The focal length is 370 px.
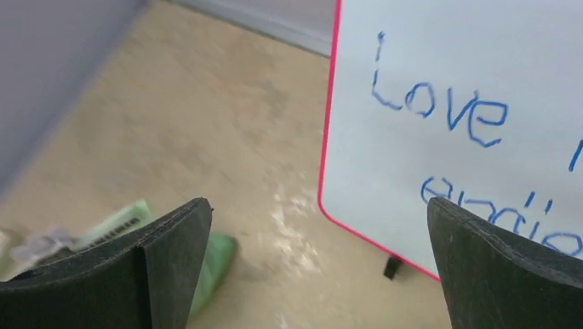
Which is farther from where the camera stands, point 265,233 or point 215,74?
point 215,74

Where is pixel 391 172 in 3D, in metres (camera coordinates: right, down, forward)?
(0.098, 0.008, 0.355)

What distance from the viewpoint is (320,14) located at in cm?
51.0

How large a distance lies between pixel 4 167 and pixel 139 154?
32.1cm

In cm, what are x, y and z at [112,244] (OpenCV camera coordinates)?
(-4.6, 2.1, 9.9)

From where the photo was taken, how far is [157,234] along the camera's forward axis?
0.106 meters

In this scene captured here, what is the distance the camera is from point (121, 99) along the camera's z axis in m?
0.688

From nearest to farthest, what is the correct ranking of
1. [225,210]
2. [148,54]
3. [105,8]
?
[225,210] < [148,54] < [105,8]

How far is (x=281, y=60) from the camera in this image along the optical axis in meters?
0.587

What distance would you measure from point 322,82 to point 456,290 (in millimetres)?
460

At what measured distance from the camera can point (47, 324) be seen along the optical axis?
0.065 meters

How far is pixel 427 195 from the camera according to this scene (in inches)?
13.40

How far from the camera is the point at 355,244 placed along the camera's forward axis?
17.57 inches

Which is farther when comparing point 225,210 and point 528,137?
point 225,210

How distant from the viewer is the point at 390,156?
1.145ft

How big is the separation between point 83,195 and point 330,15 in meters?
0.492

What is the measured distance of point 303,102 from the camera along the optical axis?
54.4 cm

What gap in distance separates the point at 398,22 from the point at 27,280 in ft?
0.940

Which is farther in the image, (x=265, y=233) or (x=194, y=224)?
(x=265, y=233)

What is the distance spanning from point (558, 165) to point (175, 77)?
584 millimetres

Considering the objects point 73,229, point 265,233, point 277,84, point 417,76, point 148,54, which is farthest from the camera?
point 148,54

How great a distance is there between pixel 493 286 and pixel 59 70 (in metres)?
0.916

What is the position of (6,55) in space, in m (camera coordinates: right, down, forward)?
(-0.526, -0.202, 0.724)
